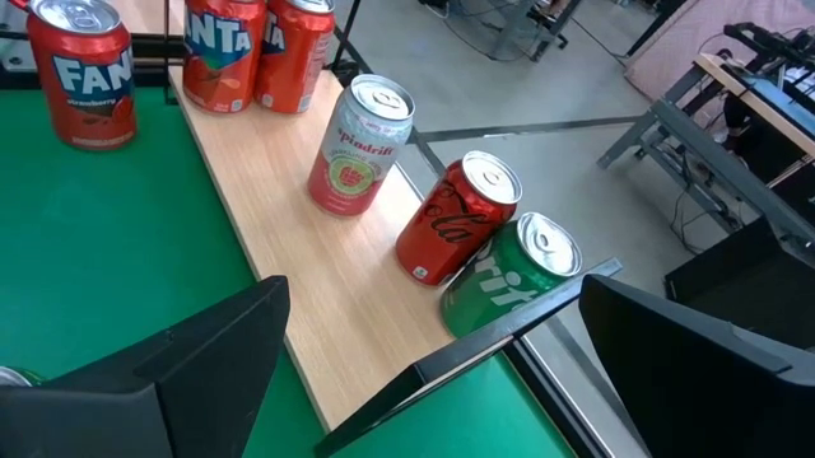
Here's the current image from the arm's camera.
(1) Could a small leftward step, from the camera's view, help line the gripper up with the pale can at (366,135)?
Solution: Yes.
(2) Sweeping a vertical line from the image's left edge toward its right, would it reach the green can at (530,256) before the pale can at (366,135)?
Solution: No.
(3) If the gripper and the green can at (530,256) were listed in the camera's left-to-right order, would the green can at (530,256) come first?
Solution: No.
